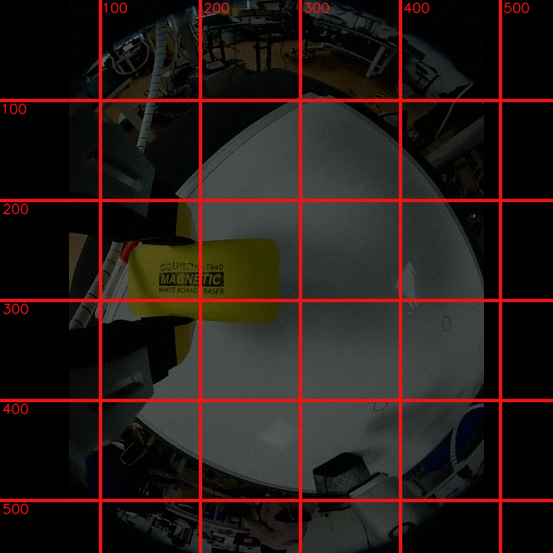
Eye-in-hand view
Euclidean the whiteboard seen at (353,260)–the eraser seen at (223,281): 133mm.
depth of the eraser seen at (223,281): 91mm.
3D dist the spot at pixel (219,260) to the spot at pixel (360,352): 172mm.
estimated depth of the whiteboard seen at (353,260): 169mm.
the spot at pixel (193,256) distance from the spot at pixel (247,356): 120mm.
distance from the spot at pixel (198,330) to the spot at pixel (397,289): 218mm.
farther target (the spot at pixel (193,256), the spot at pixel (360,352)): The spot at pixel (360,352).
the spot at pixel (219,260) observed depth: 91mm.
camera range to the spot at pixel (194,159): 163mm.
